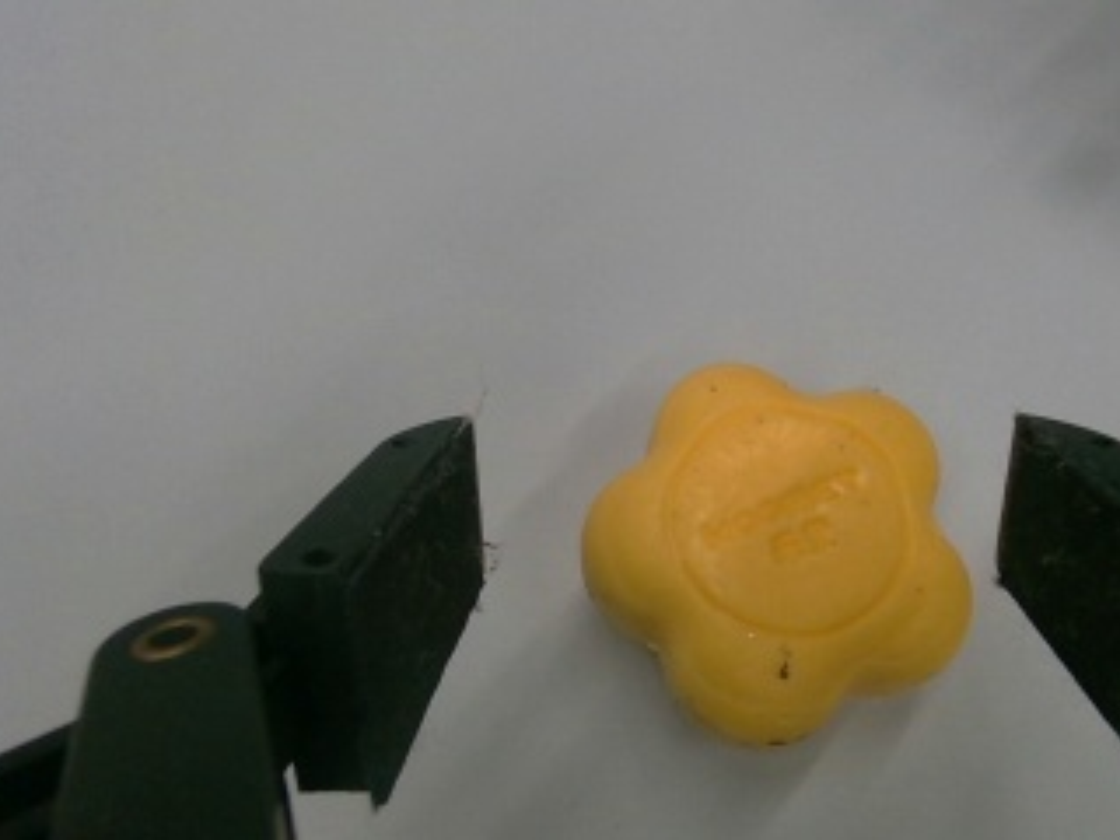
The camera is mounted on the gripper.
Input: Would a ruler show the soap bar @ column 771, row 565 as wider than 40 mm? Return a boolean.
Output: True
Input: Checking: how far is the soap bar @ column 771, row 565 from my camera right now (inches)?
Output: 4.6 in.
